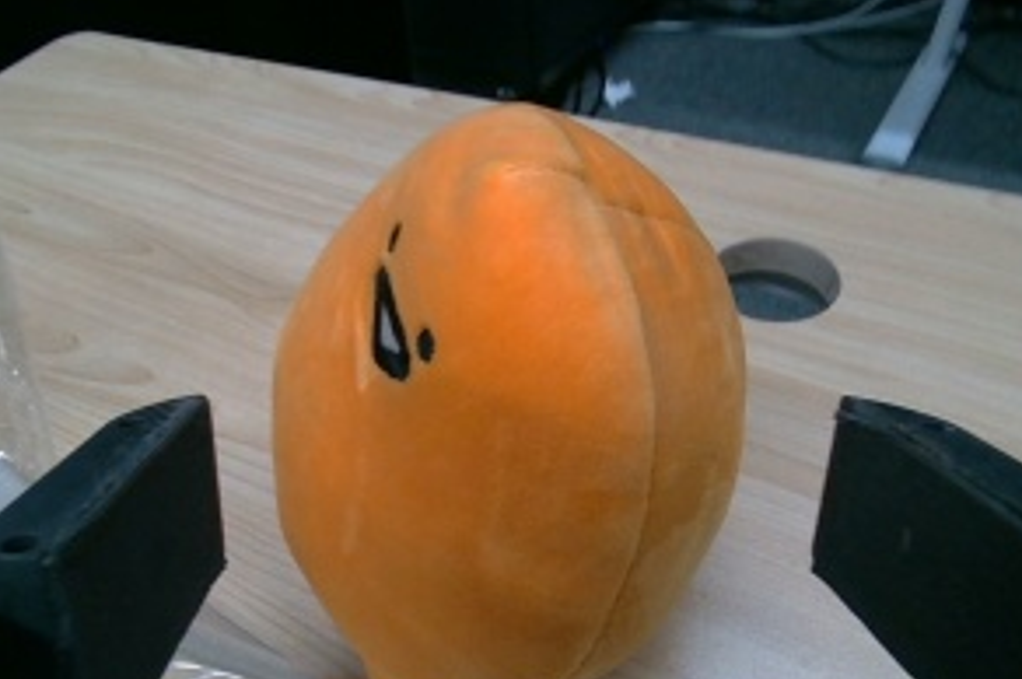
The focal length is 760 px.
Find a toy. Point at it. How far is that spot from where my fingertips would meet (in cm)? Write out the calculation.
Where the fingertips would meet: pixel (517, 456), depth: about 11.2 cm
Toy: pixel (512, 414), depth: about 12.7 cm
Forward = object depth - fingertip depth = 12.7 - 11.2 = 1.5 cm
Right of the fingertips: about 0.0 cm
Down from the fingertips: about -0.6 cm
Total distance = sqrt(forward^2 + right^2 + down^2) = sqrt(1.5^2 + 0.0^2 + (-0.6)^2) = 1.6 cm
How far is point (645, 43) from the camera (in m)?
1.678
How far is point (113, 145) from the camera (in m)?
0.448
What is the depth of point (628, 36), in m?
1.700
